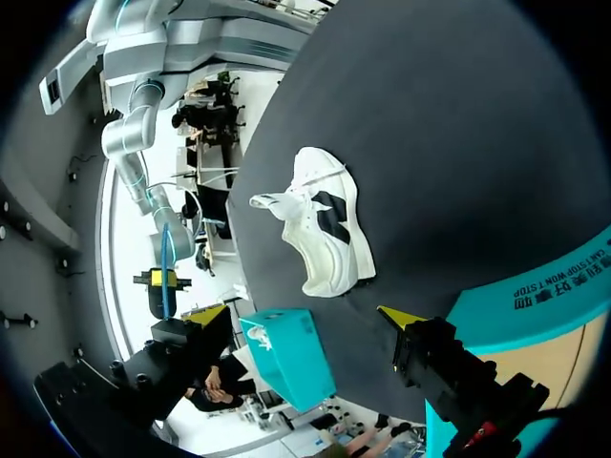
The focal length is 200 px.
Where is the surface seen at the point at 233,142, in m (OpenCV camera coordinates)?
(-1.262, -1.639, 3.213)

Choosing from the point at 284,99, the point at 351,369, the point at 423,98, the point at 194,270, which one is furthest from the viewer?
the point at 194,270

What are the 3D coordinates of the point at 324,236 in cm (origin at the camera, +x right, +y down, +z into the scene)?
(3.1, 0.4, 30.7)

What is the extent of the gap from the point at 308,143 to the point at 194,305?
307.7 centimetres

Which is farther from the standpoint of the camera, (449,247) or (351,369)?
(351,369)

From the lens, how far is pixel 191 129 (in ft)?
11.160

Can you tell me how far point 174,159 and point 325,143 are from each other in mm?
3901

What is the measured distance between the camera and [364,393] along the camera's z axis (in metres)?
0.382

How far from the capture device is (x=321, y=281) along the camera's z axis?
31.0 centimetres

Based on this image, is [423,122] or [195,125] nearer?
[423,122]

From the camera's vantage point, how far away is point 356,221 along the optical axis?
1.144 feet

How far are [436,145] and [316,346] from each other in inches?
21.63

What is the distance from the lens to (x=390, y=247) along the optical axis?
30.4 centimetres

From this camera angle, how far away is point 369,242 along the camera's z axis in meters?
0.339

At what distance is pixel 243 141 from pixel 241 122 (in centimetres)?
44.6

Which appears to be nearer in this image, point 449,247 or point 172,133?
point 449,247

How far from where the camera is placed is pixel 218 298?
9.379ft

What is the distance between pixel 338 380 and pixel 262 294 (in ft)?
1.672

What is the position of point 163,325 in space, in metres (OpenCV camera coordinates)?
(-0.059, 0.039, 0.063)

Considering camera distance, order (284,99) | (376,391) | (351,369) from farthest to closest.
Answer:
(284,99)
(351,369)
(376,391)

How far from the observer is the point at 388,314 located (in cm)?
8.8

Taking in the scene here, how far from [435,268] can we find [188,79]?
0.928m

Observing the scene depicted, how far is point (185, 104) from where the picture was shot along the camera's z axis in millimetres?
2622
